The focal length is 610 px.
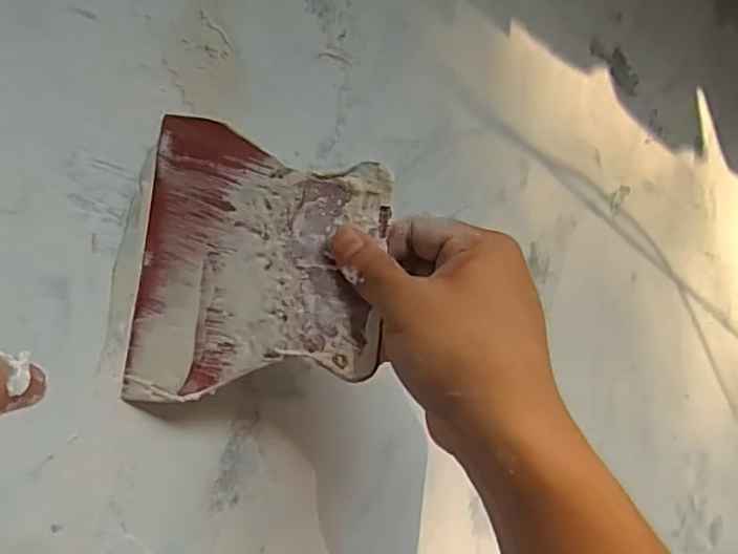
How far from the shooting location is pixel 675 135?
595 mm

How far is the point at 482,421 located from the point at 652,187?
43.4cm

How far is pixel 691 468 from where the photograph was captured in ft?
1.828

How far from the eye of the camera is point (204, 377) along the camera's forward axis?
0.253 metres

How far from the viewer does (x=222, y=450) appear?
273mm

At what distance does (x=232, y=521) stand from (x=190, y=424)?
50mm

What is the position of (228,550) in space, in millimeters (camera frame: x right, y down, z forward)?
(-63, 122, 271)

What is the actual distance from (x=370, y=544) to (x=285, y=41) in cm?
26.7

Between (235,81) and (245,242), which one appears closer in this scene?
(245,242)

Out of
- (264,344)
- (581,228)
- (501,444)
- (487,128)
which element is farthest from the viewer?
(581,228)

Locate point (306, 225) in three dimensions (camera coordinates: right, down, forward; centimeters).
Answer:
(-2.7, -2.3, 26.3)

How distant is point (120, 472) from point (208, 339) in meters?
0.064

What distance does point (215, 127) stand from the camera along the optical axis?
10.60 inches

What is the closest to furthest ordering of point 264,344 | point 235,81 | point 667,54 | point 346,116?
point 264,344, point 235,81, point 346,116, point 667,54

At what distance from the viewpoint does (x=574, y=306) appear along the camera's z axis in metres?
0.460

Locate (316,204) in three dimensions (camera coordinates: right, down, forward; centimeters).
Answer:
(-2.3, -3.2, 26.4)

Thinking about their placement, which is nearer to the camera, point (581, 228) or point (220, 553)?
point (220, 553)

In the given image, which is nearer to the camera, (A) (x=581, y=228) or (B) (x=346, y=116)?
(B) (x=346, y=116)

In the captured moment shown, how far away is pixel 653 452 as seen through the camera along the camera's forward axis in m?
0.513

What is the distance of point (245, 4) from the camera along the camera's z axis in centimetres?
30.2

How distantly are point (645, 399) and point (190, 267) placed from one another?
417 mm

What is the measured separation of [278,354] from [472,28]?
277 millimetres

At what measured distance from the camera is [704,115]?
0.640m
